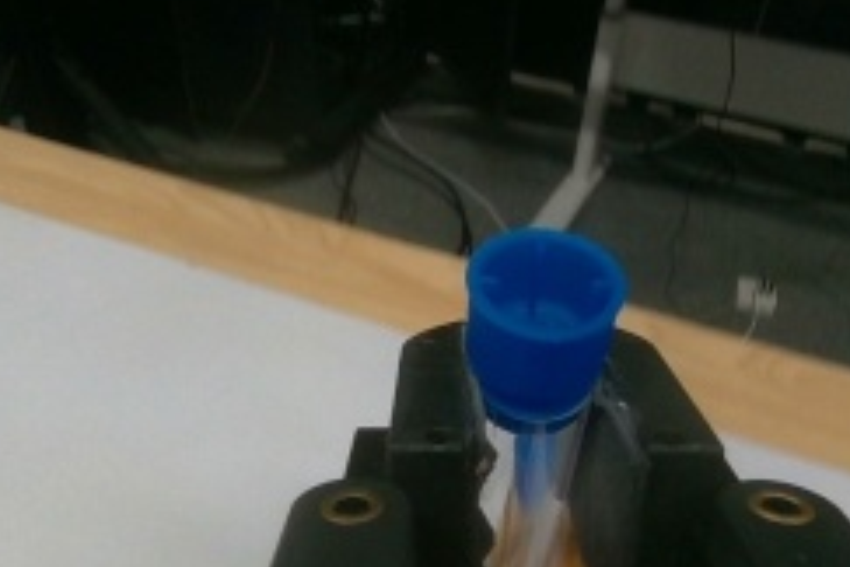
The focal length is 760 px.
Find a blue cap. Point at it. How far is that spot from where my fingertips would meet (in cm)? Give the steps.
Where the fingertips would meet: pixel (506, 393), depth ~ 11.2 cm
Blue cap: pixel (547, 288), depth ~ 8.1 cm
Forward = object depth - fingertip depth = 8.1 - 11.2 = -3.1 cm
Right of the fingertips ~ 0.2 cm
Down from the fingertips ~ -1.3 cm
Straight-line distance = sqrt(forward**2 + right**2 + down**2) = sqrt((-3.1)**2 + 0.2**2 + (-1.3)**2) = 3.4 cm
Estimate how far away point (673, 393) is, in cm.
8.6
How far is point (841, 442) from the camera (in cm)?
36.0
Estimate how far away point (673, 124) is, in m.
2.006
